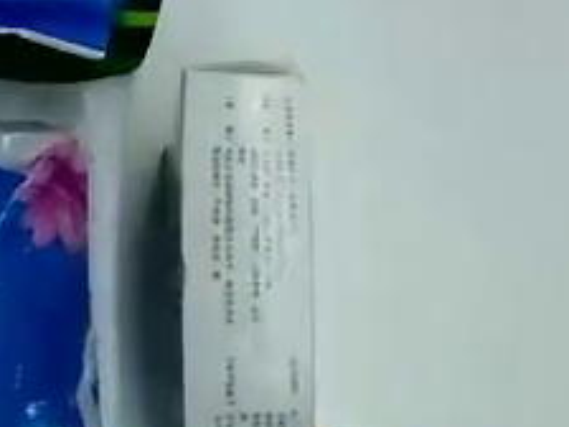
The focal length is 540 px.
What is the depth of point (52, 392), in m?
0.115
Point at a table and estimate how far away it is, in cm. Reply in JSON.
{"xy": [494, 120], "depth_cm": 19.4}
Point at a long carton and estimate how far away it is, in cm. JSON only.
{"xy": [247, 324], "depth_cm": 10.6}
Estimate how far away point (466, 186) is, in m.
0.187
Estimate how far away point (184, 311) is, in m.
0.104
